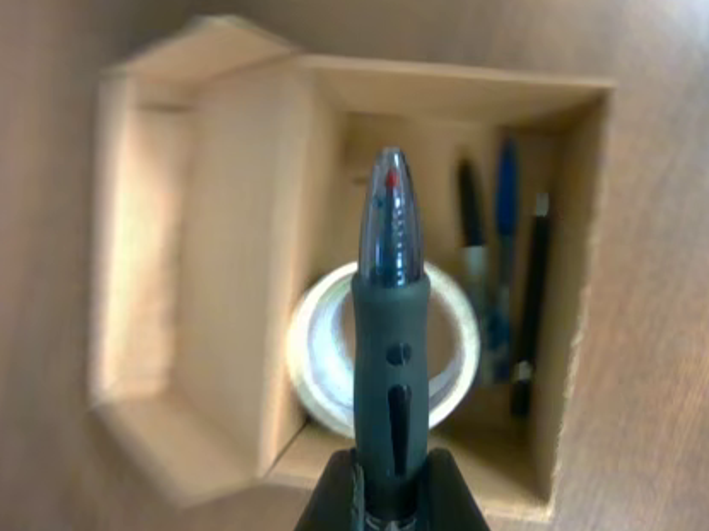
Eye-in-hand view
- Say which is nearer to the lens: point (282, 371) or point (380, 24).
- Point (282, 371)
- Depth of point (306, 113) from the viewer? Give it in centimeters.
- 27.1 centimeters
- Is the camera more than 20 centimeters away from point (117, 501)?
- Yes
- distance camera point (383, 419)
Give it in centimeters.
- 8.2 centimeters
